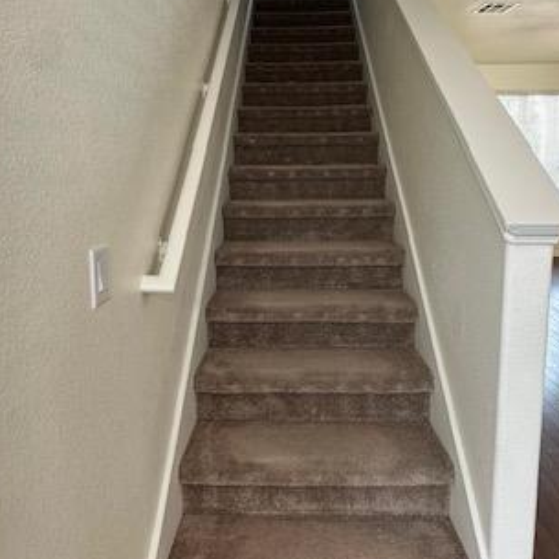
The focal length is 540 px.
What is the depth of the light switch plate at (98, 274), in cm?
104.4
